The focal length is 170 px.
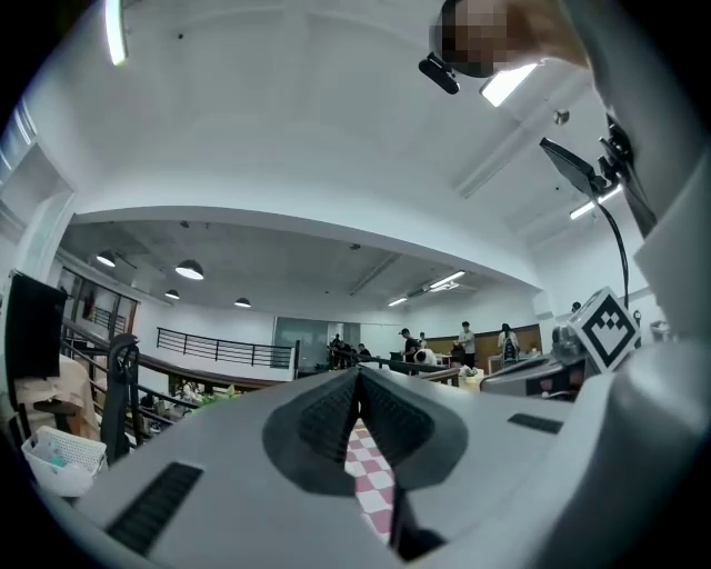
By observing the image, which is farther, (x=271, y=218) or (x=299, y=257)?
(x=299, y=257)

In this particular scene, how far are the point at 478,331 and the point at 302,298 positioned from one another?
19.516 feet

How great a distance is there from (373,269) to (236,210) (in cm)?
429.1

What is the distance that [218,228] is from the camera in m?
3.06

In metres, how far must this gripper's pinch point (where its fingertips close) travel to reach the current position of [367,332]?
6.18

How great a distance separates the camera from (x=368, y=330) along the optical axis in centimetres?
607.1

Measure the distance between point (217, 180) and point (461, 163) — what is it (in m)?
3.10

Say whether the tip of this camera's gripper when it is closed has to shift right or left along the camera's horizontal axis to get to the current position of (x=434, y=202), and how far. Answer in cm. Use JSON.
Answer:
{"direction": "right", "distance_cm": 100.2}

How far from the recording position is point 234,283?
5.26 m

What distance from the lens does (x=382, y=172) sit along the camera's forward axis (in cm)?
179.1

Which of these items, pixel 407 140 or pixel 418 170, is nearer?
pixel 407 140

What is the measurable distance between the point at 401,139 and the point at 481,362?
5684 mm

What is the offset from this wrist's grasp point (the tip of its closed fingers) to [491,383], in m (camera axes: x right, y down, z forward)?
(0.154, 0.066, 0.043)

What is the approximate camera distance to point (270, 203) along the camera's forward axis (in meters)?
1.18

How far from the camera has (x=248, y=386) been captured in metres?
0.78

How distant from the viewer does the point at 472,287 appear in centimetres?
461.9

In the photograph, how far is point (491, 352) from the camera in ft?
12.53

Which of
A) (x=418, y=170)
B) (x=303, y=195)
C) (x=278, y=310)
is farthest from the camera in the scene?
(x=278, y=310)

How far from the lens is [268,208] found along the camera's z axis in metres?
1.16

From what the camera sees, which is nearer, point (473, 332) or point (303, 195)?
point (303, 195)

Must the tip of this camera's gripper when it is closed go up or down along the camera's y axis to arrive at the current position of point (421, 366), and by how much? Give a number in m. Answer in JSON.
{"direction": "down", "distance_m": 0.894}

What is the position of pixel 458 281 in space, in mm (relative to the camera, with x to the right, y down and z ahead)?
(3101, -108, 4708)

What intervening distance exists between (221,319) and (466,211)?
7476mm

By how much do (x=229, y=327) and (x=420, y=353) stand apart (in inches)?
241.38

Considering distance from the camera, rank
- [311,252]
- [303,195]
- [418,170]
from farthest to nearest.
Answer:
[311,252]
[418,170]
[303,195]

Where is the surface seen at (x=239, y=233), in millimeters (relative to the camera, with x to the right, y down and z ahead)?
(-2738, -1194, 3338)

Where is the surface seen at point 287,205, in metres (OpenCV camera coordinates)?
(-0.567, -0.649, 1.222)
